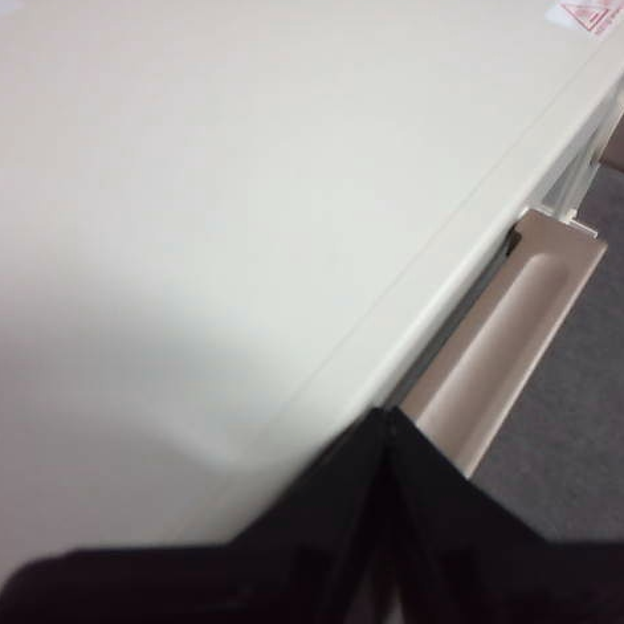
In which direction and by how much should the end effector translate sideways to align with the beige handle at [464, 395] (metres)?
0.018 metres to the right to line up with the beige handle at [464, 395].
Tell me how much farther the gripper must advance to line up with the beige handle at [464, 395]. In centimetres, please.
Still 2.4 centimetres.
